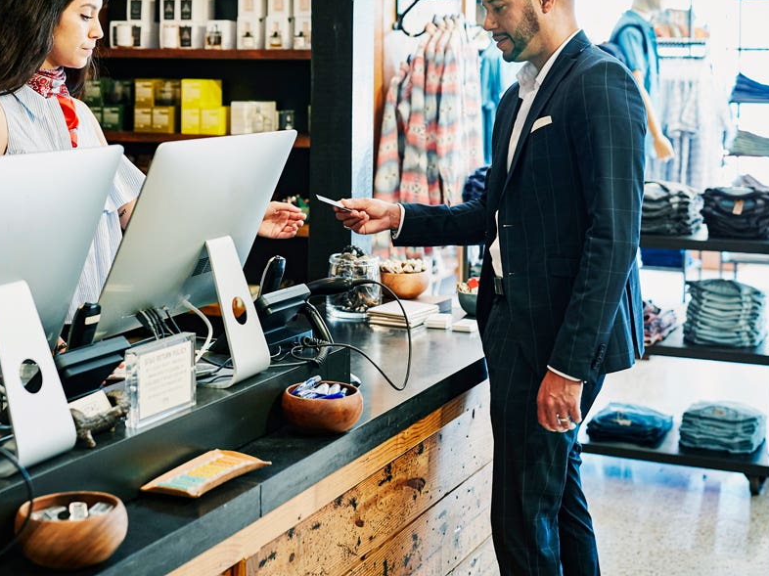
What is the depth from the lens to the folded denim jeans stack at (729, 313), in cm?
432.0
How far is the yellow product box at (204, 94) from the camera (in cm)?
526.2
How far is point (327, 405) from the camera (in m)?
1.96
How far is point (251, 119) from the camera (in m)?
5.21
